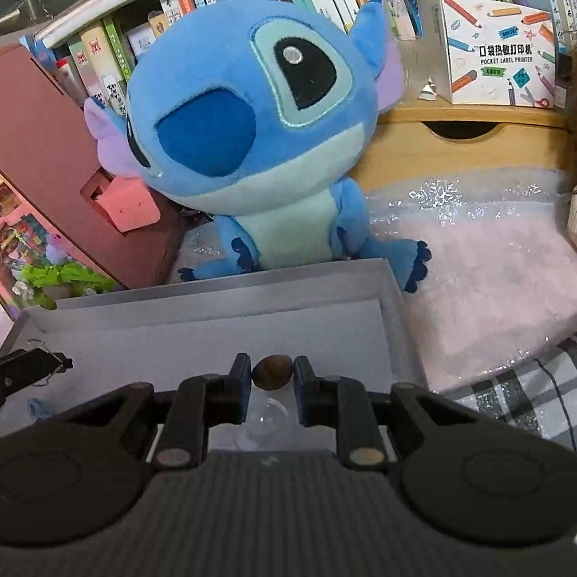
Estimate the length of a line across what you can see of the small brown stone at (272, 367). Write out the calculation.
True span ~ 1.9 cm
Edge pixels: (272, 354), (272, 390)
Apparent span = 390 - 354 = 36 px
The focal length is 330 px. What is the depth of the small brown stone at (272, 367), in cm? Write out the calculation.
Depth = focal length * true span / apparent span = 330 * 1.9 / 36 = 17.4 cm
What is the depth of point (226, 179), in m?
0.149
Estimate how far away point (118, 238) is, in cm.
22.3
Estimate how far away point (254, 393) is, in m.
0.171
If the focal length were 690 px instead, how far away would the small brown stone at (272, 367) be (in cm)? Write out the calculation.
Depth = focal length * true span / apparent span = 690 * 1.9 / 36 = 36.4 cm
